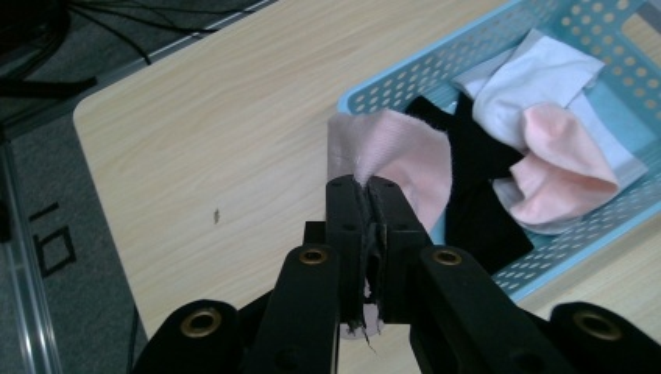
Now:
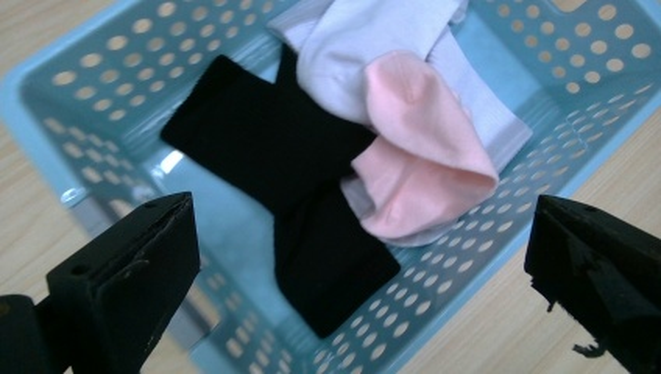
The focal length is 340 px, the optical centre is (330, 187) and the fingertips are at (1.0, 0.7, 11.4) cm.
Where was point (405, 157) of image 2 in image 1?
[547, 170]
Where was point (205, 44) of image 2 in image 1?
[417, 88]
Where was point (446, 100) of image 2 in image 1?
[582, 134]
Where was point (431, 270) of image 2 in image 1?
[553, 250]
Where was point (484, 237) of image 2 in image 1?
[601, 233]
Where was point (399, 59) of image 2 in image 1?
[548, 107]
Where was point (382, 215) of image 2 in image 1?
[525, 207]
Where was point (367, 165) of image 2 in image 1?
[520, 171]
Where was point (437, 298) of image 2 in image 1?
[554, 261]
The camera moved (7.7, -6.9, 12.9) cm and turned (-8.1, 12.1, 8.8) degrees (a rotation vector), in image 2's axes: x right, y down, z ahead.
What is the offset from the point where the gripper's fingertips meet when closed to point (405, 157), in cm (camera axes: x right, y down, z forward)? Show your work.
Same point in image 1: (547, 170)
Lens distortion: small
Without the rotation = (547, 170) rotated by (8.1, -12.1, -8.8) degrees = (452, 100)
Disparity in y = 100 - 157 = -57 px
Pixels from centre = 100 - 187 = -87 px
Depth = (focal length * move down - pixels from centre * move ahead) / disparity = (340 * (-6.9) - (-87) * 12.9) / (-57) = (-2346 - (-1122.3)) / (-57) = -1223.7 / (-57) = 21.5 cm
Right of the camera = (x - centre x) * depth / focal length = (405 - 330) * 21.5 / 340 = 4.7 cm
Down from the camera = (y - centre y) * depth / focal length = (157 - 187) * 21.5 / 340 = -1.9 cm
Offset = (right, down, depth) - fingertips = (4.7, -1.9, 21.5) - (1.0, 0.7, 11.4) = (3.7, -2.6, 10.1) cm
Would the fingertips close on that exact spot? no
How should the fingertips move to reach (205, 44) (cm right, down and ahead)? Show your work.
Same point in image 1: (417, 88)
Lens distortion: small
Without the rotation = (417, 88) rotated by (8.1, -12.1, -8.8) degrees = (326, 30)
Disparity in x = 326 - 205 = 121 px
Pixels from centre = 326 - 330 = -4 px
Depth = (focal length * move right - pixels from centre * move ahead) / disparity = (340 * 7.7 - (-4) * 12.9) / 121 = (2618 - (-51.6)) / 121 = 2669.6 / 121 = 22.1 cm
Right of the camera = (x - centre x) * depth / focal length = (205 - 330) * 22.1 / 340 = -8.1 cm
Down from the camera = (y - centre y) * depth / focal length = (44 - 187) * 22.1 / 340 = -9.3 cm
Offset = (right, down, depth) - fingertips = (-8.1, -9.3, 22.1) - (1.0, 0.7, 11.4) = (-9.1, -10.0, 10.7) cm
Would the fingertips close on that exact spot? no
